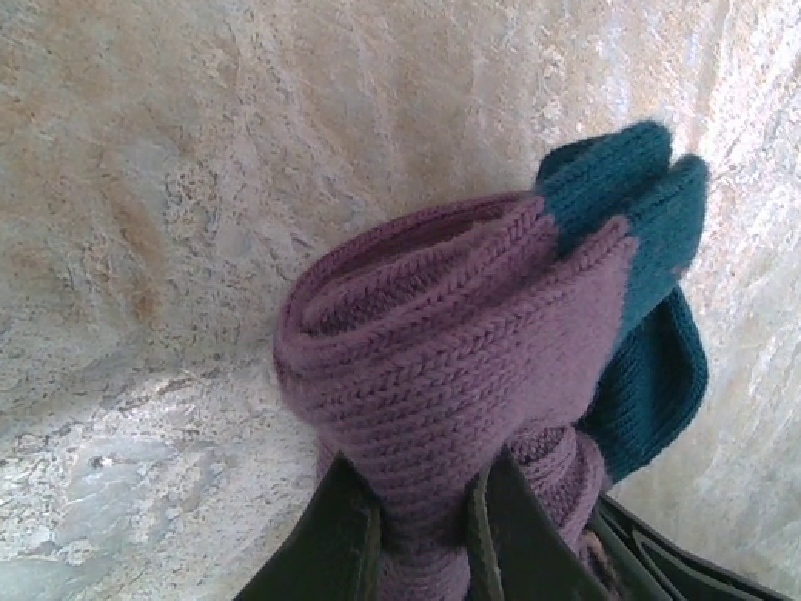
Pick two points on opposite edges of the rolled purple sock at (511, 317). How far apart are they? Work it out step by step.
Physical size ≈ 5.7 cm
Edges: (459, 203), (595, 500)
Apparent size = sqrt((595 - 459)^2 + (500 - 203)^2) = 327 px
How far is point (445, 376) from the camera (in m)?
0.064
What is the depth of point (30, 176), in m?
0.087
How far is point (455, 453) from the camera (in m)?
0.066
